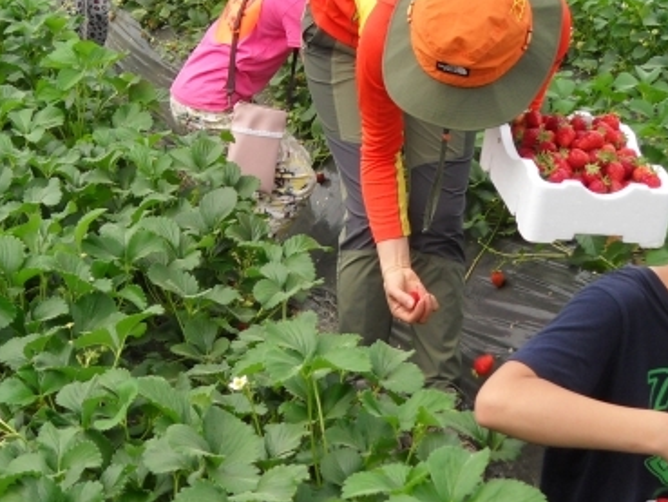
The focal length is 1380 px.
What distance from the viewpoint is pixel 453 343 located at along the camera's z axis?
3.61 m

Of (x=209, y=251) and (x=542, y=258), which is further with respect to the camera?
(x=542, y=258)

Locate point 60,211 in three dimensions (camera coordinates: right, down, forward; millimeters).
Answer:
(-809, -118, 4035)

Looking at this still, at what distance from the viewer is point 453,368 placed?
11.9 ft

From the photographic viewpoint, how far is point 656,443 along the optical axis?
2.25 metres

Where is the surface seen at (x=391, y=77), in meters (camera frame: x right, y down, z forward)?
(0.12, -0.36, 2.90)

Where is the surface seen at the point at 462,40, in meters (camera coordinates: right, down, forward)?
(0.25, -0.41, 2.73)

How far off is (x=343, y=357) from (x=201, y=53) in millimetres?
2376

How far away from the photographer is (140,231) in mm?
3491

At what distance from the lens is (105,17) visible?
6.64 metres

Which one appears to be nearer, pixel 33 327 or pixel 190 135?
pixel 33 327

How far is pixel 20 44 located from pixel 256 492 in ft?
11.5

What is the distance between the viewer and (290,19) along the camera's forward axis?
166 inches

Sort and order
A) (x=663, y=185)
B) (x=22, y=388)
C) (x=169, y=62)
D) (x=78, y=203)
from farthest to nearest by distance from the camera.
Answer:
(x=169, y=62) → (x=78, y=203) → (x=663, y=185) → (x=22, y=388)

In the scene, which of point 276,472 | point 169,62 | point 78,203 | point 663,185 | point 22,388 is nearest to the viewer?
point 276,472

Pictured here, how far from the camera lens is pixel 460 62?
2762 mm

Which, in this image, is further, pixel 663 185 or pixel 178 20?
pixel 178 20

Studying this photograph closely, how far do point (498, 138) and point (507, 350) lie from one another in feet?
3.33

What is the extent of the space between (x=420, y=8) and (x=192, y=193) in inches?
54.8

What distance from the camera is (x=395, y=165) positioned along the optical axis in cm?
322

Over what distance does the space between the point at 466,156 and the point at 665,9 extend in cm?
244

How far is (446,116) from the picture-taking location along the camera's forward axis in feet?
9.33

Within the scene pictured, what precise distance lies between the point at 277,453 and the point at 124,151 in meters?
1.91
